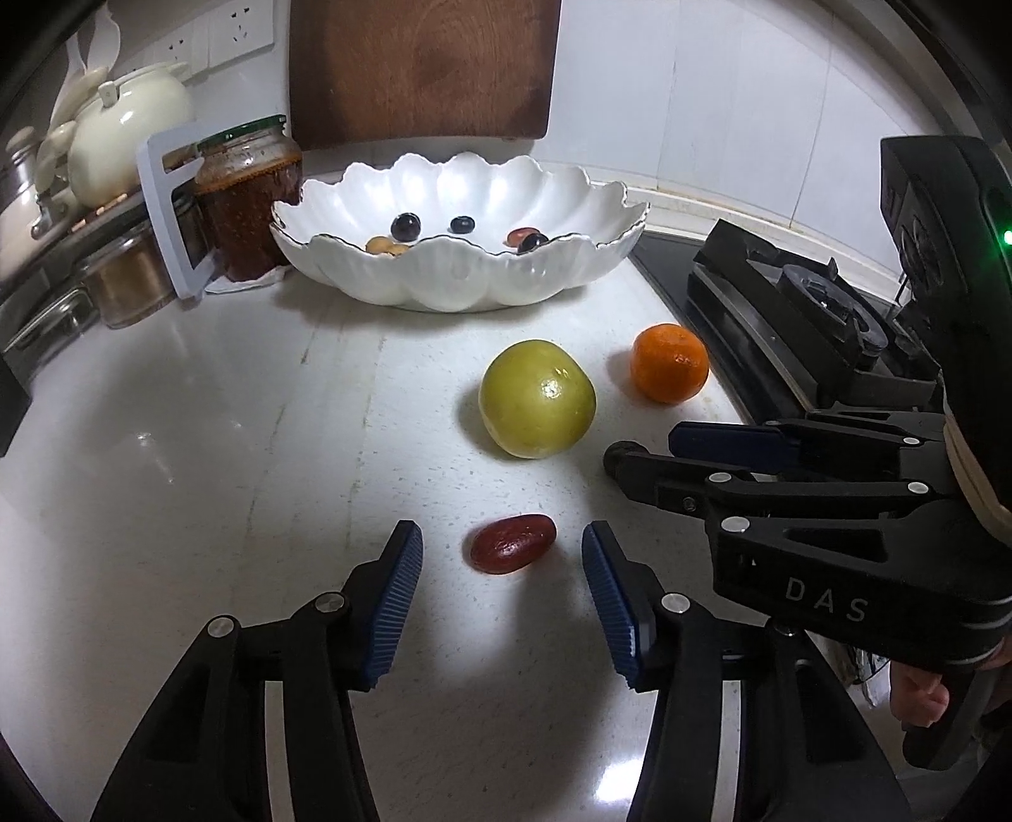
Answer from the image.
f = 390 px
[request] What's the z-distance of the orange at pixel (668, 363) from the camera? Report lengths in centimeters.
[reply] 18.0 centimeters.
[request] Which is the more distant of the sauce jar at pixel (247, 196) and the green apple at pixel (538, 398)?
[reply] The sauce jar.
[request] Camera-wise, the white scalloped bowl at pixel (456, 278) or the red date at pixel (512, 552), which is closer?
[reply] The red date.
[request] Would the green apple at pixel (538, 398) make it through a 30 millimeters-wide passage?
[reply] No.
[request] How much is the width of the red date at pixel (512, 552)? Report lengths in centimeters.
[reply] 1.9 centimeters.
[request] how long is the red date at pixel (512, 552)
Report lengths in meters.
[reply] 0.032 meters.
